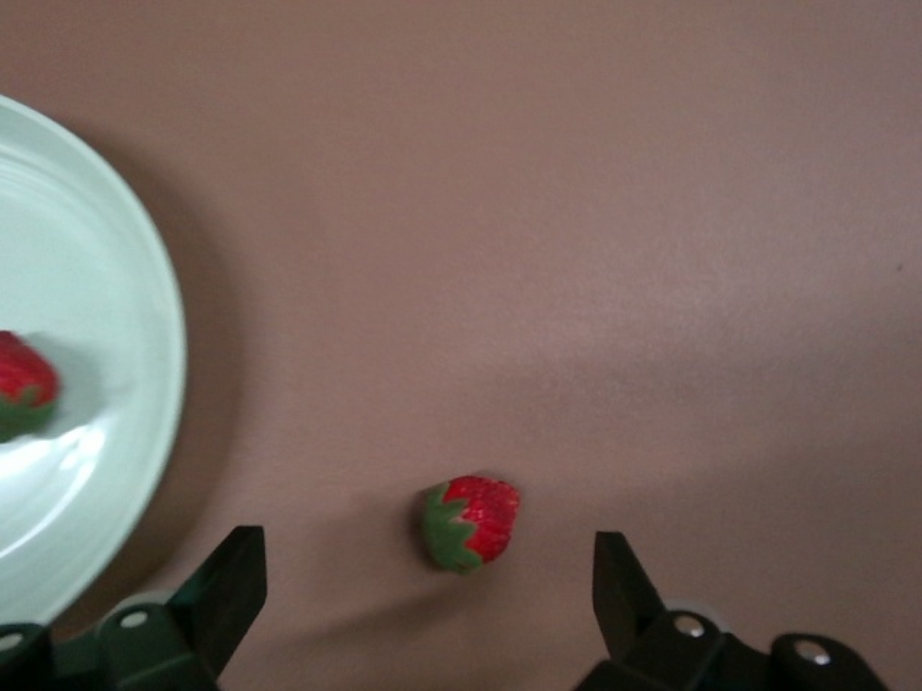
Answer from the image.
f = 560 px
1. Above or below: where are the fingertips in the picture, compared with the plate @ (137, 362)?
below
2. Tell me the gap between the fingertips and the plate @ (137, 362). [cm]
12.2 centimetres
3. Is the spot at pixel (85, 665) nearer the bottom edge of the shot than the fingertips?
yes
